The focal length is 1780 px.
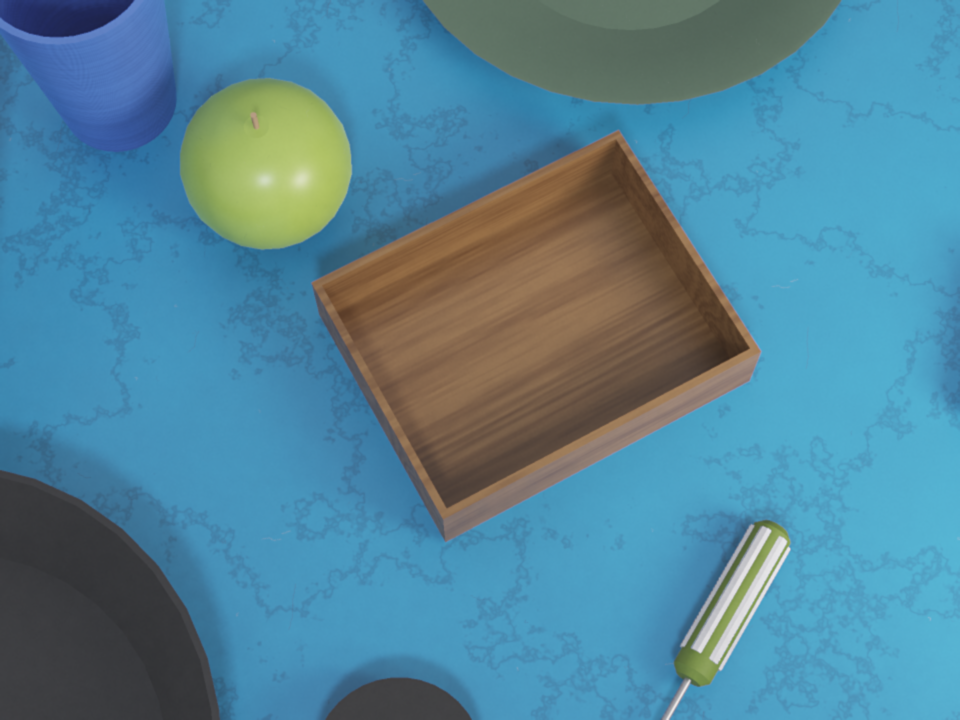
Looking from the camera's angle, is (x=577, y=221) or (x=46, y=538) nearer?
(x=46, y=538)

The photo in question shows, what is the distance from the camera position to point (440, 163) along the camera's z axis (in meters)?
0.804

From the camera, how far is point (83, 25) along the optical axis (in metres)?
0.797

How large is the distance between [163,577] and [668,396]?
0.214 meters

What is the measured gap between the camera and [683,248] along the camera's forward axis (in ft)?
2.470

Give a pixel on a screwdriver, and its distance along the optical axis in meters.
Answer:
[729, 607], 0.714 meters

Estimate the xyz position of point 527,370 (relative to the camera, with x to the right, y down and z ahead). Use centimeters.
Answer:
(2.0, 0.5, 76.6)

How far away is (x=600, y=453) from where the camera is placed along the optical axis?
745 millimetres

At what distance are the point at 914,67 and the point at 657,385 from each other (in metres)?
0.199

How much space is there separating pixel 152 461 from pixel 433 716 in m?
0.165

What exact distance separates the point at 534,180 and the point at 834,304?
14.3 centimetres

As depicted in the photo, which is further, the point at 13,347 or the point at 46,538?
the point at 13,347

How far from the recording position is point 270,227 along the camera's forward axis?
2.445 ft

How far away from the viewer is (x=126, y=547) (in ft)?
2.290

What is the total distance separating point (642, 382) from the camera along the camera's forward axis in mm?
764

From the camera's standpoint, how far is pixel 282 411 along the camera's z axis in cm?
76.3

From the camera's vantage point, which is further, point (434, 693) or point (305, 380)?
point (305, 380)

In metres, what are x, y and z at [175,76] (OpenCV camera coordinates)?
(-0.140, -0.131, 0.820)
